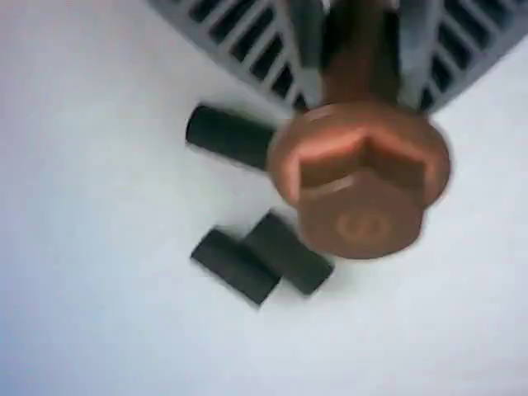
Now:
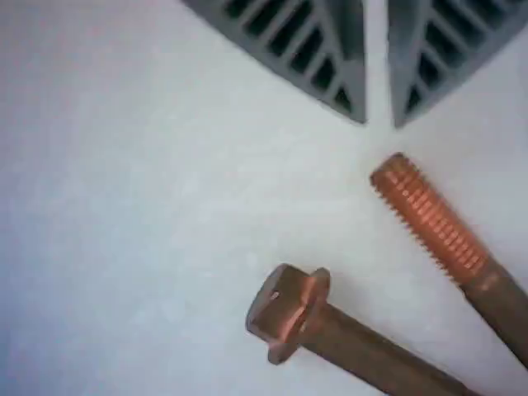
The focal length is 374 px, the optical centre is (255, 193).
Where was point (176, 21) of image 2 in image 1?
[49, 175]
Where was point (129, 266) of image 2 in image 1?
[17, 354]
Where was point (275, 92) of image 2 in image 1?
[122, 220]
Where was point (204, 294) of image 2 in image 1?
[72, 366]
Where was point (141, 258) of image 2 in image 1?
[26, 347]
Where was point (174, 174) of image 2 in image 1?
[49, 284]
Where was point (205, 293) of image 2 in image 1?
[73, 365]
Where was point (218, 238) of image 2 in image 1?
[82, 326]
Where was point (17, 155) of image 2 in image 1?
out of view
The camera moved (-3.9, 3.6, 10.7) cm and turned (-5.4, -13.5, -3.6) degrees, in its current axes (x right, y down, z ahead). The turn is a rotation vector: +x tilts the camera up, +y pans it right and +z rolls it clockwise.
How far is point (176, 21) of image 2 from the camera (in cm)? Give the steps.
Match in image 1: (49, 175)
Lens distortion: small
Corrected for the turn = (49, 175) rotated by (5.4, 13.5, 3.6) degrees = (153, 133)
Disparity in y = 133 − 21 = 112 px
Pixels from centre = 133 − 193 = -60 px
Depth = (focal length × move down − pixels from centre × move ahead) / disparity = (374 × 3.6 − (-60) × 10.7) / 112 = (1346.4 − (-642)) / 112 = 1988.4 / 112 = 17.8 cm
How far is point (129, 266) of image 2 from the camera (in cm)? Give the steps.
Match in image 1: (17, 354)
Lens distortion: small
Corrected for the turn = (17, 354) rotated by (5.4, 13.5, 3.6) degrees = (125, 288)
Disparity in y = 288 − 266 = 22 px
Pixels from centre = 288 − 193 = 95 px
Depth = (focal length × move down − pixels from centre × move ahead) / disparity = (374 × 3.6 − 95 × 10.7) / 22 = (1346.4 − 1016.5) / 22 = 329.9 / 22 = 15.0 cm
